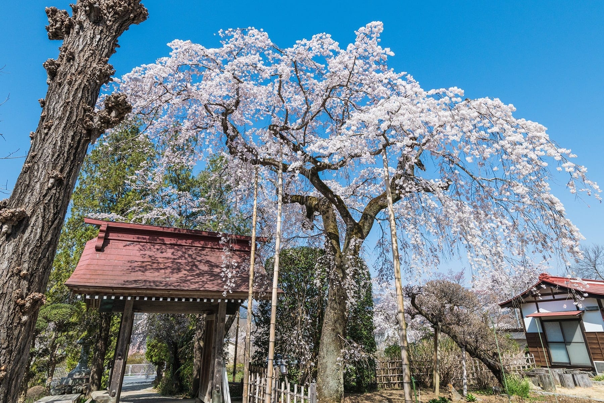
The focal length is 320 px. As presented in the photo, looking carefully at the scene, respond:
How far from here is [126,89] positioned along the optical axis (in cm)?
732

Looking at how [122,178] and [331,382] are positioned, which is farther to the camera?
[122,178]

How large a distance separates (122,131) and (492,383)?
15283 mm

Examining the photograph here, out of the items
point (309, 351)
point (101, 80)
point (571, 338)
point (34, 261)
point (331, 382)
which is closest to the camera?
point (34, 261)

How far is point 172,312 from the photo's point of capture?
796 centimetres

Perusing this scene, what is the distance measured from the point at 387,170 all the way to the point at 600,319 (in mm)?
13466

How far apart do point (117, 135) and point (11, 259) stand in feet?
35.4

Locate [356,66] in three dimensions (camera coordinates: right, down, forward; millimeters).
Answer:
(1271, -3132, 7430)

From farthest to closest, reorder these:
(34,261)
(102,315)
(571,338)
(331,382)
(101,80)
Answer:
1. (571,338)
2. (102,315)
3. (331,382)
4. (101,80)
5. (34,261)

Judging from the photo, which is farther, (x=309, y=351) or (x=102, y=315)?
(x=102, y=315)

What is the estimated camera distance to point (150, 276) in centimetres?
738

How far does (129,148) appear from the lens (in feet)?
37.7

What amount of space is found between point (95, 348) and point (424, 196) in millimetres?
11551

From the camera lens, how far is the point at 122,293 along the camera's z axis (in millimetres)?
6633

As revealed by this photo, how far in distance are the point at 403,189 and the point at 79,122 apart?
639 centimetres

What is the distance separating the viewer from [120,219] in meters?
11.6

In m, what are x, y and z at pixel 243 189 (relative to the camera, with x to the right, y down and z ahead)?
(-1.60, -0.32, 8.67)

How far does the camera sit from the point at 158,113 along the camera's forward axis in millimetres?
7629

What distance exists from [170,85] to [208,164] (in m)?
7.39

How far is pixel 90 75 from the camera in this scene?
3.37 metres

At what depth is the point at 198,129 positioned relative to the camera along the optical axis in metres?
8.16

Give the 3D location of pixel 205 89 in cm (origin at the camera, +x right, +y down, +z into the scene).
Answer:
(-225, -260, 742)

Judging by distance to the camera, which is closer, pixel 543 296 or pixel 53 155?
pixel 53 155
